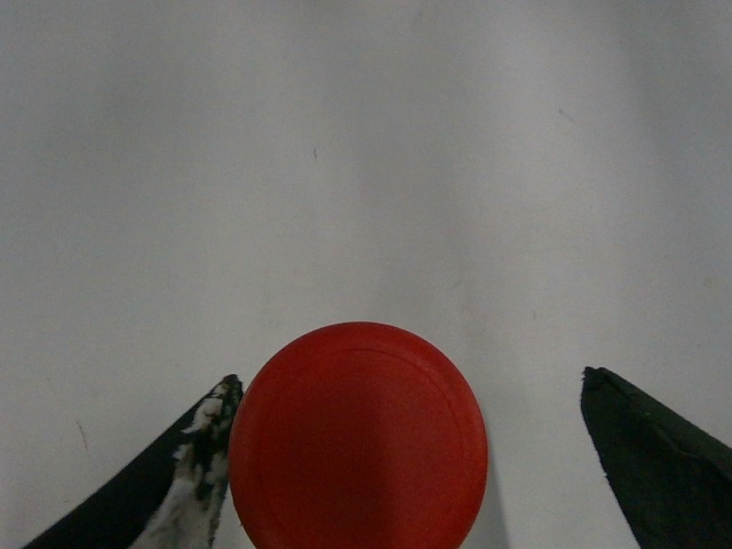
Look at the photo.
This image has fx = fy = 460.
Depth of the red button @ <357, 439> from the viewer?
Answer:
I'd estimate 3.0 inches.
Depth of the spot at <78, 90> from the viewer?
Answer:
I'd estimate 6.8 inches.
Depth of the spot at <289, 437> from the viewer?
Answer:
I'd estimate 2.9 inches.
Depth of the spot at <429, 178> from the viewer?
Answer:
I'd estimate 6.4 inches.
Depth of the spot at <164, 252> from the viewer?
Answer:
I'd estimate 5.9 inches.
